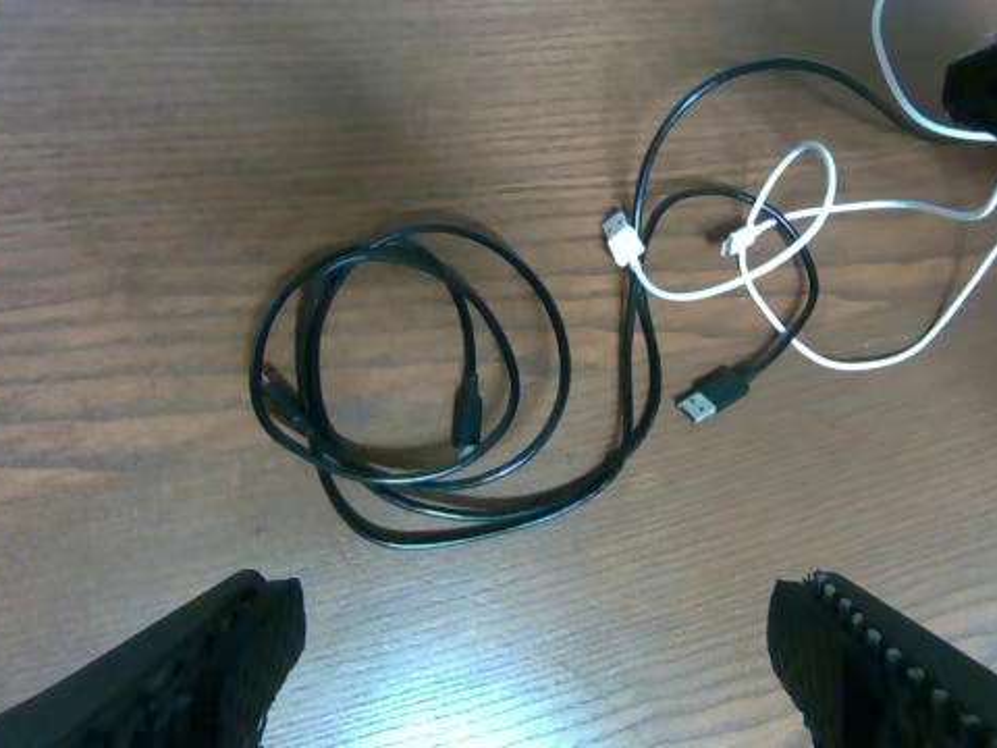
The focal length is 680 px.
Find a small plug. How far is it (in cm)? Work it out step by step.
Pixel: (717, 391)
Edge pixels: (686, 412), (740, 376)
Apparent size = sqrt((740 - 686)^2 + (412 - 376)^2) = 65 px
Physical size ≈ 3.2 cm
Depth = focal length * physical size / apparent size = 680 * 3.2 / 65 = 33.5 cm
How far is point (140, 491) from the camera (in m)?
0.26
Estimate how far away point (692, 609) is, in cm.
30.6
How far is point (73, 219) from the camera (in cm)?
26.4
